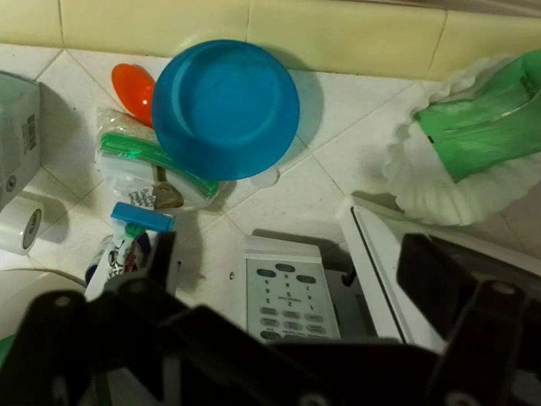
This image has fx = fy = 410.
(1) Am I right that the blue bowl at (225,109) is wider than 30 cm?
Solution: no
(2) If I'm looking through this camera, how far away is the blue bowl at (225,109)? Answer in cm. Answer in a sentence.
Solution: The blue bowl at (225,109) has a depth from the camera of 37.7 cm.
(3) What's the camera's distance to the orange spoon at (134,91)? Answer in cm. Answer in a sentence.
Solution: Seen from the camera, the orange spoon at (134,91) lies at a depth of 36.4 cm.
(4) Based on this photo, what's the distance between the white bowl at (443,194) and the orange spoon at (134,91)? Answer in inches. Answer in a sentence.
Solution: The direct distance between the white bowl at (443,194) and the orange spoon at (134,91) works out to 11.8 in.
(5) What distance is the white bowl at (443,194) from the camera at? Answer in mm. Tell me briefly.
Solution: The white bowl at (443,194) sits 386 mm from the camera.
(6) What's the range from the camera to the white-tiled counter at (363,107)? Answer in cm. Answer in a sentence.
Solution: In this image, the depth of the white-tiled counter at (363,107) is roughly 36.9 cm.
